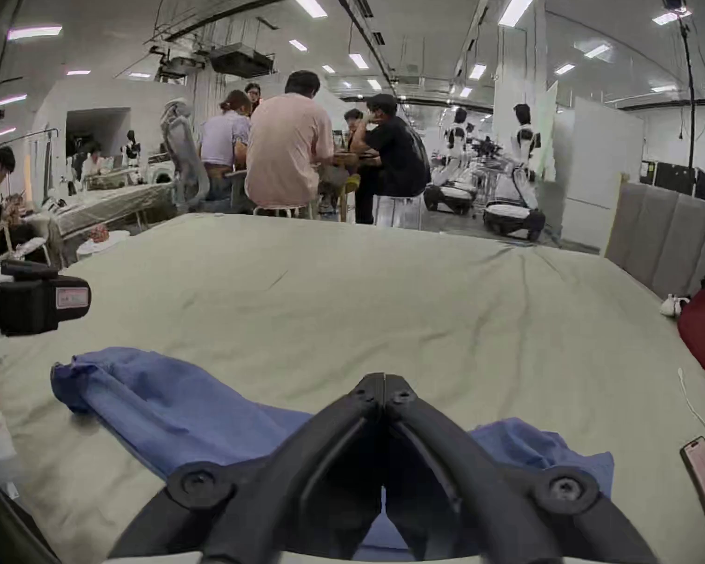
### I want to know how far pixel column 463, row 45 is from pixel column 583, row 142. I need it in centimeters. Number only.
578.9

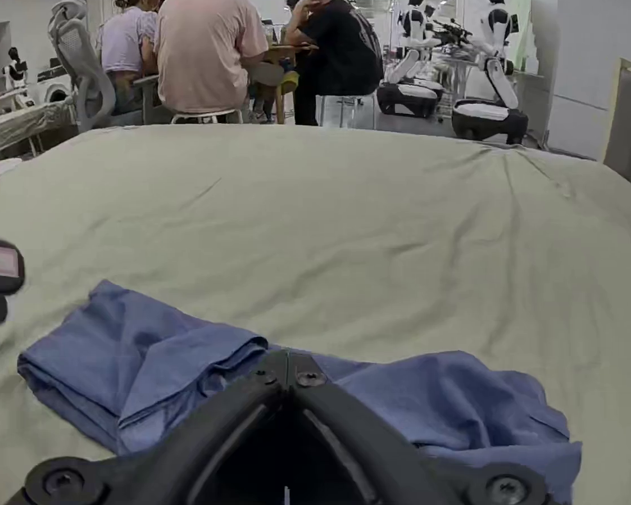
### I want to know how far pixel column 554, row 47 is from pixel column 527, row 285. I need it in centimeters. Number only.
314.2

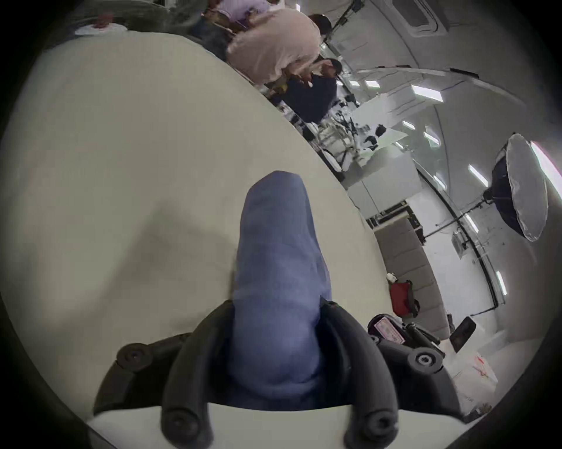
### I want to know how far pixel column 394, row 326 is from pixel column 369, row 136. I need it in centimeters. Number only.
319.7

